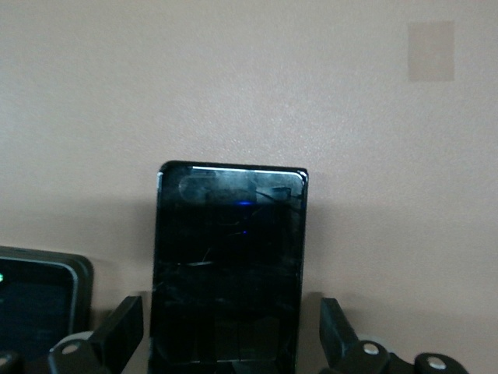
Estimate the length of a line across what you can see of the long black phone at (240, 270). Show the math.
True size ≈ 6.7 cm
Edges: (154, 266), (301, 274)
Size in pixels = sqrt((301 - 154)^2 + (274 - 266)^2) = 147 px
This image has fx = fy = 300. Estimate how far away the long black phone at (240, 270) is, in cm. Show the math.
Depth = focal length * true size / size in pixels = 300 * 6.7 / 147 = 13.7 cm
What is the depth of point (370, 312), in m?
0.15
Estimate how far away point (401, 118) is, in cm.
15.1
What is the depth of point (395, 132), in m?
0.15
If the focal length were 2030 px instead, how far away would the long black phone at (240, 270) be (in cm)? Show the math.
Depth = focal length * true size / size in pixels = 2030 * 6.7 / 147 = 92.5 cm
